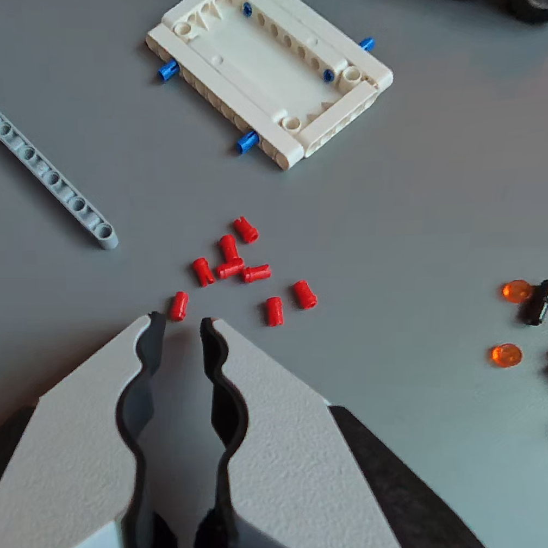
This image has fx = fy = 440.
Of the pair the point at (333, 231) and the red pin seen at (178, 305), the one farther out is the point at (333, 231).
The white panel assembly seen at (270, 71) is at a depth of 21 centimetres.
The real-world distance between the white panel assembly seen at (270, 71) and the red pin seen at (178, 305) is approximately 11 centimetres.
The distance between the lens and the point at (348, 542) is 6 centimetres.
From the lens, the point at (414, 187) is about 19 centimetres away.
